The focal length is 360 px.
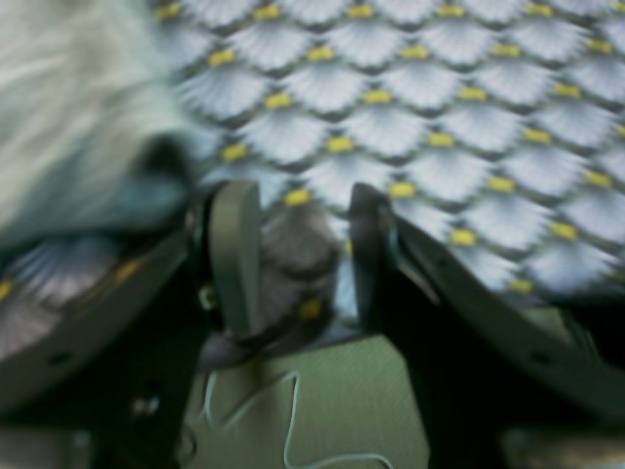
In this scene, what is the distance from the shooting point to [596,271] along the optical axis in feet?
0.465

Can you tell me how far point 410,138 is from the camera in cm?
14.6

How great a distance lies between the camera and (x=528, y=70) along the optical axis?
0.159 meters

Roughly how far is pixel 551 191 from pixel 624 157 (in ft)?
0.133

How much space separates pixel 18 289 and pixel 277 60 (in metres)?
0.127

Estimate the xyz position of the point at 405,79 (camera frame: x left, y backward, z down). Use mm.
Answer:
(-39, -152, -65)

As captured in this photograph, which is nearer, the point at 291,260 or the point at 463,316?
the point at 463,316

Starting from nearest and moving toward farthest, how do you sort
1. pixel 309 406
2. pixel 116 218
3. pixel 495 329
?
pixel 495 329 → pixel 116 218 → pixel 309 406

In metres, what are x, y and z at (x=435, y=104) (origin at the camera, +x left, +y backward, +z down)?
(-0.051, -0.150, -0.054)

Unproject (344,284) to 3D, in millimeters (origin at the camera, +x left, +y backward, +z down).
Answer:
(-11, -129, 18)

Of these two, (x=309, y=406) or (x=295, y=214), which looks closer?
(x=295, y=214)

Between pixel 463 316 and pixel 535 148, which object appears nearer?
pixel 463 316

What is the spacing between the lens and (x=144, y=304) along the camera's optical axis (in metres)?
0.069

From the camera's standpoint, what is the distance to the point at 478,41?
160 millimetres

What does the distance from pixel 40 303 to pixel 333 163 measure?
11.3 cm

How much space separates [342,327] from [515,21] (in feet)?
0.519

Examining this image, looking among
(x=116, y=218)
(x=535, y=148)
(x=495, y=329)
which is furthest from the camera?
(x=535, y=148)

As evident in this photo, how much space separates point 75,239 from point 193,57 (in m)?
0.083

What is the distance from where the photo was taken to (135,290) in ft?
0.242

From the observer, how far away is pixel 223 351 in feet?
0.397

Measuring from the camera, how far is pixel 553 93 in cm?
15.7

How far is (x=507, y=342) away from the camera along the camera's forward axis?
58mm

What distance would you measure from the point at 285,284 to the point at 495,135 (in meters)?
0.106
